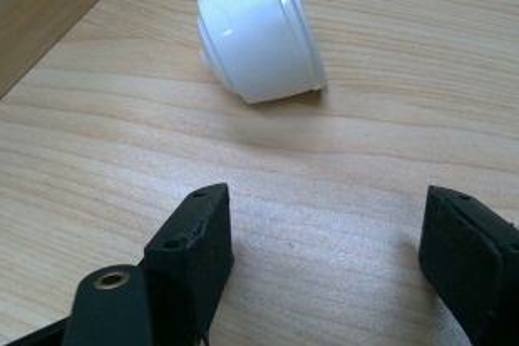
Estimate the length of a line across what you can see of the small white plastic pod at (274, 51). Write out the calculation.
Real size ≈ 3.9 cm
Endpoints: (201, 51), (318, 51)
Apparent size = 318 - 201 = 117 px
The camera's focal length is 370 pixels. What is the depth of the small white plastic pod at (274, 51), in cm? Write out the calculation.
Distance from the camera = focal length × real size / apparent size = 370 × 3.9 / 117 = 12.3 cm
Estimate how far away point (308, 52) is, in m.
0.119
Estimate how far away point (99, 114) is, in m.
0.135
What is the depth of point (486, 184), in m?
0.122
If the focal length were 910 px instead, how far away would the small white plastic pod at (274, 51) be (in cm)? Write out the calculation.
Distance from the camera = focal length × real size / apparent size = 910 × 3.9 / 117 = 30.3 cm
